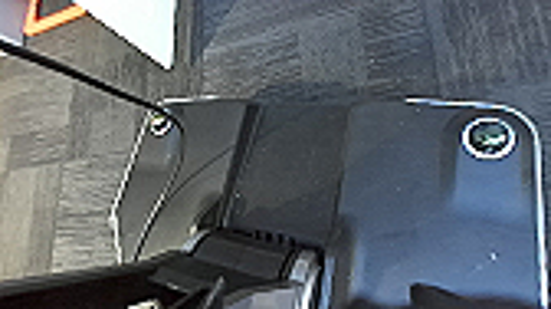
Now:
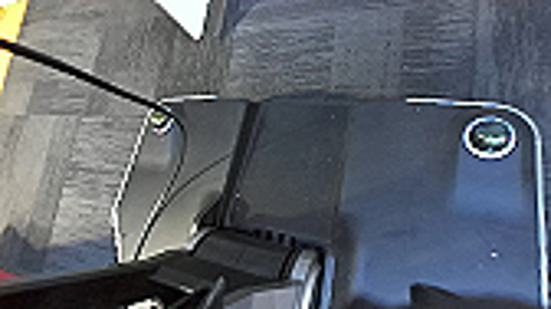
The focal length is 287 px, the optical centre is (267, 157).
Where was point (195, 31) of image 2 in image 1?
[165, 61]
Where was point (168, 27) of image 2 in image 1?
[139, 62]
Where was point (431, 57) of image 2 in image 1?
[391, 47]
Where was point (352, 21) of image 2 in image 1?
[313, 27]
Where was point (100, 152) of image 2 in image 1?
[87, 195]
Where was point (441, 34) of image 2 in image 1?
[396, 25]
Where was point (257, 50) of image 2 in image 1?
[228, 69]
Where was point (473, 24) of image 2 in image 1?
[423, 11]
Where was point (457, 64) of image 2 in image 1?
[416, 49]
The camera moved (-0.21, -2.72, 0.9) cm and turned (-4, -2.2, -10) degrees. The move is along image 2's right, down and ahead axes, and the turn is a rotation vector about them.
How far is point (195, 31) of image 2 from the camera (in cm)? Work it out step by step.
Same point in image 1: (165, 61)
Lens distortion: small
Without the rotation = (165, 61) rotated by (4, 2.2, 10) degrees = (195, 24)
Disparity in y = 24 − 31 = -7 px, too small to triangulate
Depth by eye ≈ 82.7 cm
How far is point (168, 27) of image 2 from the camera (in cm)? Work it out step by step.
Same point in image 1: (139, 62)
Lens distortion: small
Without the rotation = (139, 62) rotated by (4, 2.2, 10) degrees = (169, 21)
Disparity in y = 21 − 27 = -6 px, too small to triangulate
Depth by eye ≈ 99.5 cm
